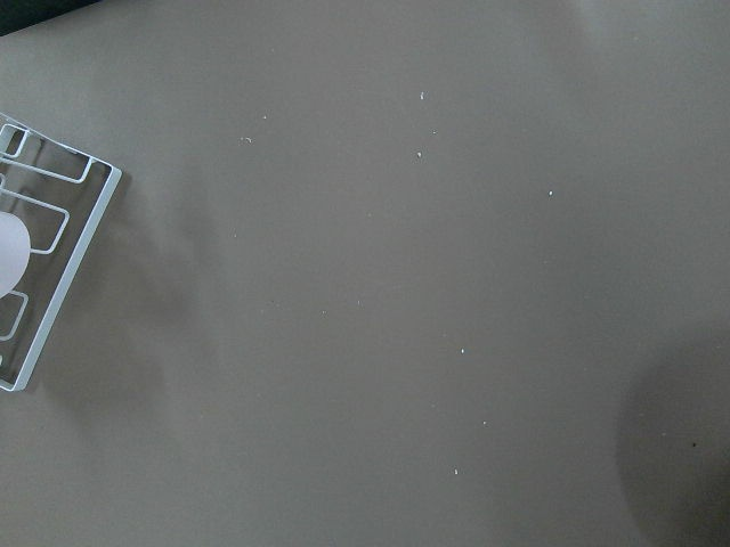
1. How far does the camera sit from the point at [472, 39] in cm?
47.9 centimetres
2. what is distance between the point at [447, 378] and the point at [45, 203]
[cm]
41.2 centimetres
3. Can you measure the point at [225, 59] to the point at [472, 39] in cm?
23.3 centimetres
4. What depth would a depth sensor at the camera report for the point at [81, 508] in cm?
46.7 centimetres
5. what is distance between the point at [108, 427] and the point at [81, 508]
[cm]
7.4 centimetres
